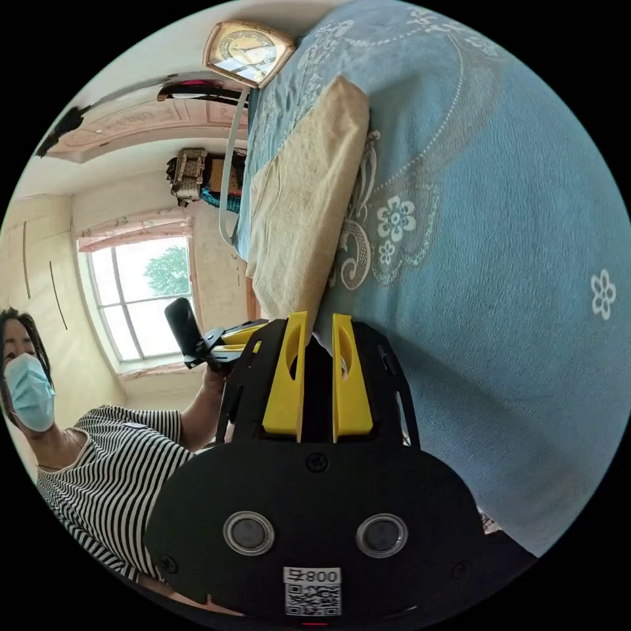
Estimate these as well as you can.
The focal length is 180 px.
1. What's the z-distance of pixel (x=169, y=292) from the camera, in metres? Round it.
About 2.8m.
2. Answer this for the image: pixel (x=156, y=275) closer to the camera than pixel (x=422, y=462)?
no
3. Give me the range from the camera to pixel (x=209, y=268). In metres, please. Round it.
I'd estimate 2.9m.
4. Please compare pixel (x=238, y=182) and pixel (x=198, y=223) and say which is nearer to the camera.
pixel (x=238, y=182)
